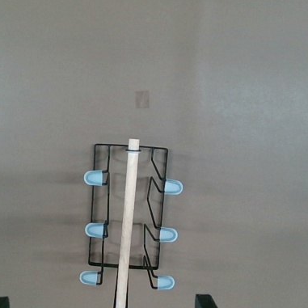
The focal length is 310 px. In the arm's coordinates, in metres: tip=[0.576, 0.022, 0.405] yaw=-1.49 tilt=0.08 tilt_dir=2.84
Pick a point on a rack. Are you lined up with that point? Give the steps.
Rack: at (127, 228)
Where the gripper would land: (124, 181)
Offset right in the image ≈ 0.008 m
Offset up in the image ≈ -0.036 m
Image right, in the arm's axes = (cos(yaw), sin(yaw)) = (cos(-1.49), sin(-1.49)) = (0.081, -0.997)
Image up, in the arm's axes = (-sin(yaw), cos(yaw)) = (0.997, 0.081)
Move = offset right × image right + offset up × image up = 0.008 × (0.081, -0.997) + (-0.036) × (0.997, 0.081) = (-0.035, -0.011) m
Goal = tip + move = (0.576, 0.022) + (-0.035, -0.011) = (0.541, 0.011) m
Distance to move = √((-0.035)² + (-0.011)²) = 0.037 m
Lined up (within 0.02 m)? 0.037 ≥ 0.02, so no
